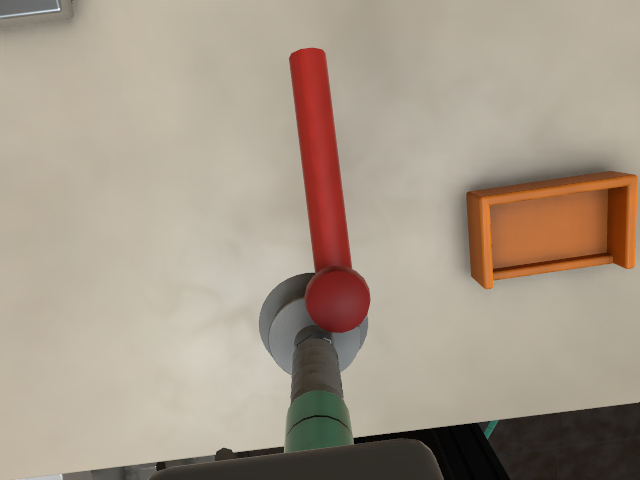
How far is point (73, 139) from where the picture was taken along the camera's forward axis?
264 mm

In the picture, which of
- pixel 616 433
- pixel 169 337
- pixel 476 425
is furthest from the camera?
pixel 616 433

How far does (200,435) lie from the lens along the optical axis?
0.315 m

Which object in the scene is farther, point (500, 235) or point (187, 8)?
point (500, 235)

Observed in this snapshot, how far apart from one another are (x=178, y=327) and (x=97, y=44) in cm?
17.2

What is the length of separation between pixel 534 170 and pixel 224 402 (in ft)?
0.815

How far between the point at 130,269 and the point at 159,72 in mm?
119

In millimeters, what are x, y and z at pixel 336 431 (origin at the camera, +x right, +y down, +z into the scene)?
(4, 47, 111)

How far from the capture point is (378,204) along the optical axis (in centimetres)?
27.9

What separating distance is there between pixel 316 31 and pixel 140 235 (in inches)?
6.21

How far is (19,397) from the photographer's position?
30.3 centimetres

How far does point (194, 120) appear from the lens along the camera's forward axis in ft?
0.864

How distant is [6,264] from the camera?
28.1 centimetres

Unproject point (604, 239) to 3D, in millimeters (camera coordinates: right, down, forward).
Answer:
(176, 0, 283)

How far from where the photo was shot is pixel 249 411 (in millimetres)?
311

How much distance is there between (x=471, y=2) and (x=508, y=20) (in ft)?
0.077

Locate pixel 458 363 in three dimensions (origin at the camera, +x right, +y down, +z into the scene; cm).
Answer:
(9.3, 8.3, 30.7)

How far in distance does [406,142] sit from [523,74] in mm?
76

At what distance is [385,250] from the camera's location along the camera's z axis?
0.286 metres

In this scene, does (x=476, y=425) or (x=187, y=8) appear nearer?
(x=187, y=8)

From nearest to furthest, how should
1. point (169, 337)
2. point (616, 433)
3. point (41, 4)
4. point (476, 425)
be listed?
point (41, 4) < point (169, 337) < point (476, 425) < point (616, 433)

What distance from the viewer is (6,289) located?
28.5cm

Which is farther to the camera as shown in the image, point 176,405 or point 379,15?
point 176,405
